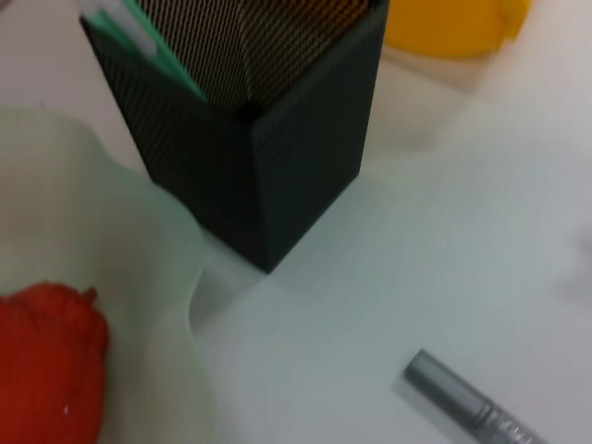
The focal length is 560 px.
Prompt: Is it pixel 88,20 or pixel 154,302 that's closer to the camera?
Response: Pixel 88,20

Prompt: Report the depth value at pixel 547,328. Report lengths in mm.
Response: Around 244 millimetres

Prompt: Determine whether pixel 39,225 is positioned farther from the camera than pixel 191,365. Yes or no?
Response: Yes

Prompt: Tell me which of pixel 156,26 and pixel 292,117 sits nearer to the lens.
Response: Pixel 292,117

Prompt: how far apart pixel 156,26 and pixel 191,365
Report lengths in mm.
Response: Around 128 millimetres

